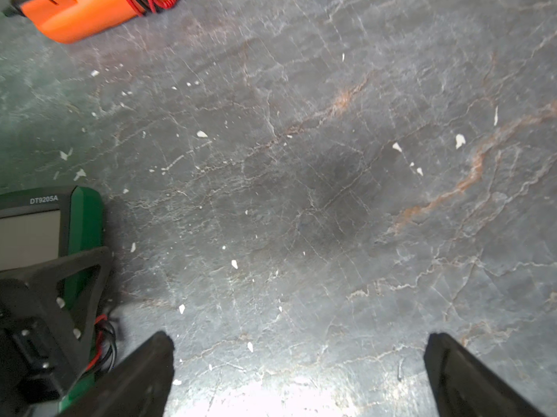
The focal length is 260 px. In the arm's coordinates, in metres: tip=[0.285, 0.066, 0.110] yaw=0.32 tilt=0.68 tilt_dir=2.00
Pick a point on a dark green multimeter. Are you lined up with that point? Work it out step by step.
Dark green multimeter: pixel (26, 227)
Going straight down, the gripper lands at: (318, 298)
Gap right in the picture ≈ -0.199 m
Gap up in the picture ≈ 0.044 m
Picture right, in the arm's axes = (cos(yaw), sin(yaw)) = (cos(0.32), sin(0.32)) = (0.949, 0.315)
Picture up, in the arm's axes = (-sin(yaw), cos(yaw)) = (-0.315, 0.949)
Move = gap right × picture right + gap up × picture up = -0.199 × (0.949, 0.315) + 0.044 × (-0.315, 0.949) = (-0.203, -0.021) m
New position = tip + move = (0.285, 0.066) + (-0.203, -0.021) = (0.082, 0.045) m
Distance to move = √((-0.203)² + (-0.021)²) = 0.204 m
Lined up (within 0.02 m)? 0.204 ≥ 0.02, so no
